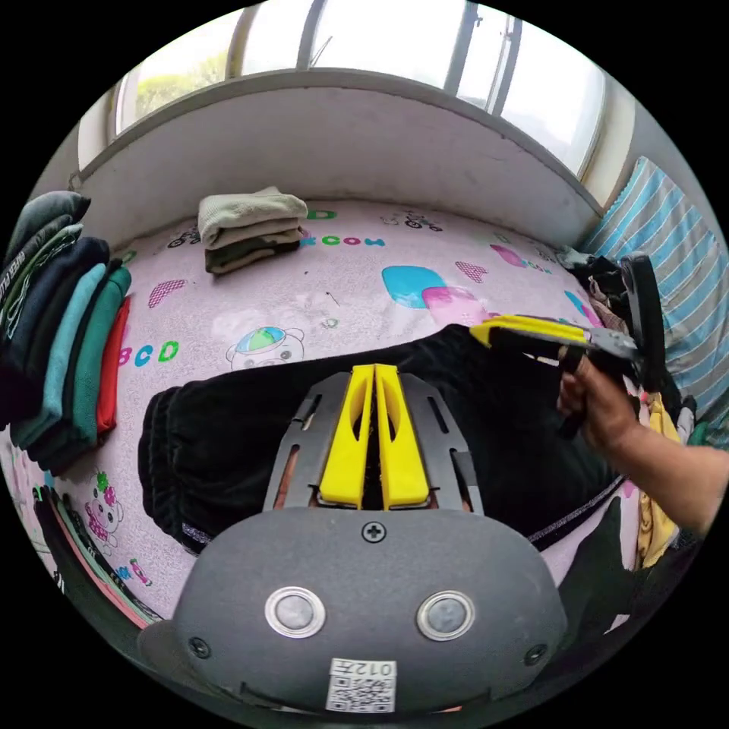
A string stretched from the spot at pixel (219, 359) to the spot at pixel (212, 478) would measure 17 centimetres.
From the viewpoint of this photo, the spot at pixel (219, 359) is 25 centimetres away.
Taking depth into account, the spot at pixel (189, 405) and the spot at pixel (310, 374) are 13 centimetres apart.
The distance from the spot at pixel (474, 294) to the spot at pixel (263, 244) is 45 centimetres.
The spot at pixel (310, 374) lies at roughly 23 centimetres from the camera.
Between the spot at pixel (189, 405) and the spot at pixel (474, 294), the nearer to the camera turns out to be the spot at pixel (189, 405).
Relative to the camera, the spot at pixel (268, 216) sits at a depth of 31 centimetres.
